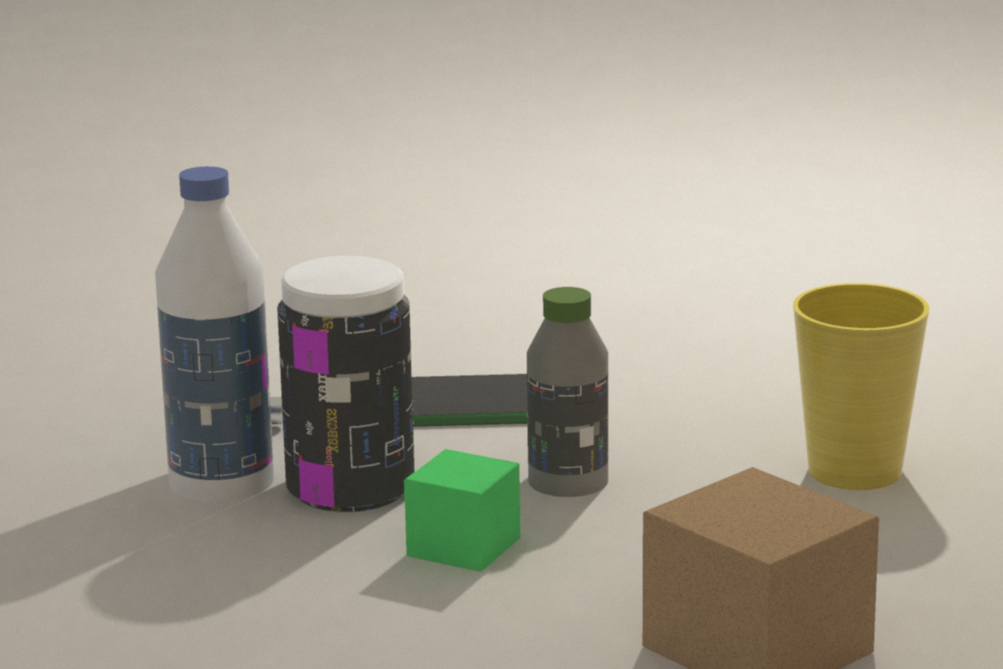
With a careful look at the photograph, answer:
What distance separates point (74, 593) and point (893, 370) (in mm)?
514

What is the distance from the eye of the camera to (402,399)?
5.305 feet

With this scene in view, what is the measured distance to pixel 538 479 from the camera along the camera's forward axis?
5.409ft

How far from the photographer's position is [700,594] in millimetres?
1407

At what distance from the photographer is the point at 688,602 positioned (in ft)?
4.646

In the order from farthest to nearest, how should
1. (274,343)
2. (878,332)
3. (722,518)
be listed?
(274,343)
(878,332)
(722,518)

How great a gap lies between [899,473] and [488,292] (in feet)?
1.455

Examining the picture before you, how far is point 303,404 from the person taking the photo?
160.4cm

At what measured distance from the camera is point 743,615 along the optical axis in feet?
4.546

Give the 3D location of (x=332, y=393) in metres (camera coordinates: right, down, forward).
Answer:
(-0.103, 0.036, 1.594)

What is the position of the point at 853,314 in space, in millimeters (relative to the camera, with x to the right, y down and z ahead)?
(225, -13, 1675)

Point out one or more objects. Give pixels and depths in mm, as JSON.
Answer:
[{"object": "cube", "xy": [462, 509], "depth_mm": 1537}]

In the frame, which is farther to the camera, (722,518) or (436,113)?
(436,113)

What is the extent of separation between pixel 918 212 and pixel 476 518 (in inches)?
29.51

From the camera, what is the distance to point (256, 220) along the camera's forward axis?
7.109 ft

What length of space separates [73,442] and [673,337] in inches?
17.55

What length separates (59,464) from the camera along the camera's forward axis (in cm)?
170.3

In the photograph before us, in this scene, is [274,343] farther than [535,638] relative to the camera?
Yes
